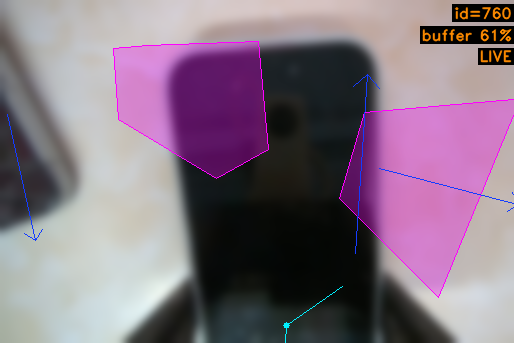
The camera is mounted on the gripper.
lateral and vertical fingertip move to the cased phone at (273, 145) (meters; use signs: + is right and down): -0.003, -0.057
